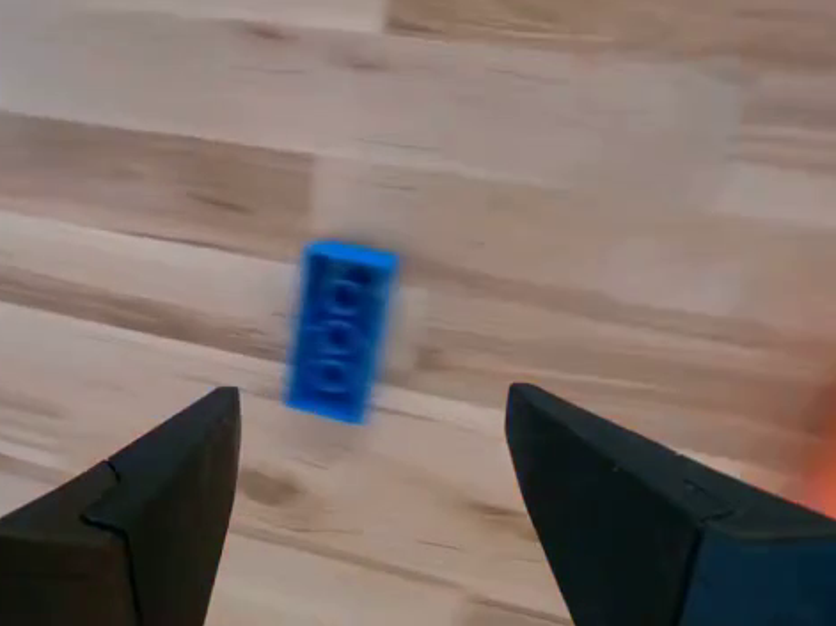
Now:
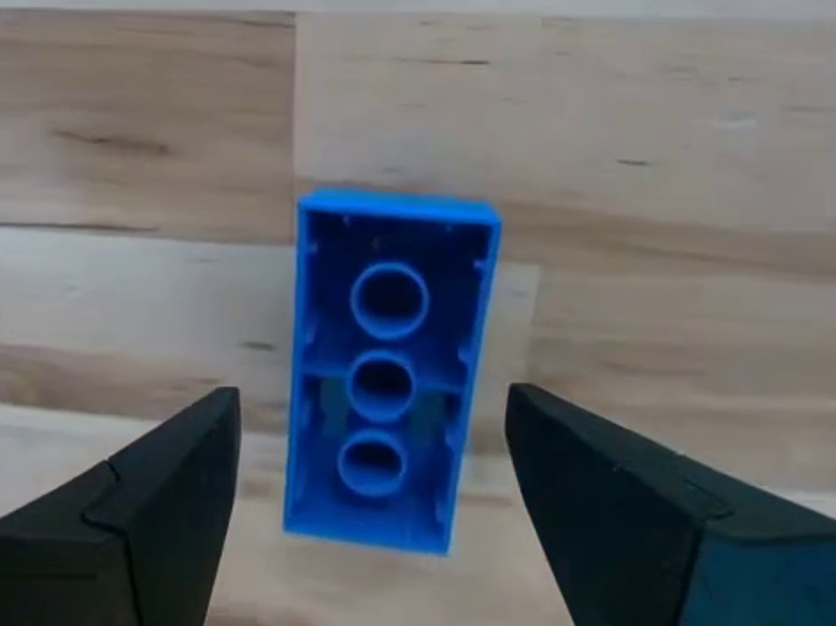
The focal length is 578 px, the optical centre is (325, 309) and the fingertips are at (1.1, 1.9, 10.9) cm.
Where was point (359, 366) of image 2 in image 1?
[324, 326]
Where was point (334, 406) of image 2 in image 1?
[311, 346]
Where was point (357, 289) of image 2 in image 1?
[327, 291]
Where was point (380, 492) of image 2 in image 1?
[335, 390]
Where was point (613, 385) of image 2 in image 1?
[459, 354]
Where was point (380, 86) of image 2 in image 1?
[357, 193]
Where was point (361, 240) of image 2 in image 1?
[333, 268]
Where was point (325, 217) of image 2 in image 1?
[319, 256]
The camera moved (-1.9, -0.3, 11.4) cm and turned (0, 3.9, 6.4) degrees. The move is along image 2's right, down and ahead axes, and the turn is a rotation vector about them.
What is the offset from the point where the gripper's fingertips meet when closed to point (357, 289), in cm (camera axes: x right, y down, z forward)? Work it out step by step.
Same point in image 1: (327, 291)
Lens distortion: small
With the camera's turn undone = (327, 291) rotated by (0, -3.9, -6.4) degrees = (286, 293)
Parallax in x = 286 − 357 = -71 px
Pixels from centre = 286 − 325 = -39 px
Depth = (focal length × move right − pixels from centre × move ahead) ÷ parallax = (578 × (-1.9) − (-39) × 11.4) ÷ (-71) = (-1098.2 − (-444.6)) ÷ (-71) = -653.6 ÷ (-71) = 9.2 cm
Right of the camera = (x − centre x) × depth ÷ focal length = (357 − 325) × 9.2 ÷ 578 = 0.5 cm
Down from the camera = (y − centre y) × depth ÷ focal length = (289 − 309) × 9.2 ÷ 578 = -0.3 cm
From the fingertips = (right, down, depth) − fingertips = (0.5, -0.3, 9.2) − (1.1, 1.9, 10.9) = (-0.6, -2.2, -1.7) cm
Would the fingertips close on that exact spot? no
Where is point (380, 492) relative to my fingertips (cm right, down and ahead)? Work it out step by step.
Same point in image 1: (335, 390)
Lens distortion: small
With the camera's turn undone = (335, 390) rotated by (0, -3.9, -6.4) degrees = (305, 391)
Parallax in y = 391 − 492 = -101 px
Pixels from centre = 391 − 309 = 82 px
Depth = (focal length × move down − pixels from centre × move ahead) ÷ parallax = (578 × (-0.3) − 82 × 11.4) ÷ (-101) = (-173.4 − 934.8) ÷ (-101) = -1108.2 ÷ (-101) = 11.0 cm
Right of the camera = (x − centre x) × depth ÷ focal length = (380 − 325) × 11.0 ÷ 578 = 1.0 cm
Down from the camera = (y − centre y) × depth ÷ focal length = (492 − 309) × 11.0 ÷ 578 = 3.5 cm
From the fingertips = (right, down, depth) − fingertips = (1.0, 3.5, 11.0) − (1.1, 1.9, 10.9) = (-0.1, 1.6, 0.1) cm
Would the fingertips close on that exact spot? maybe
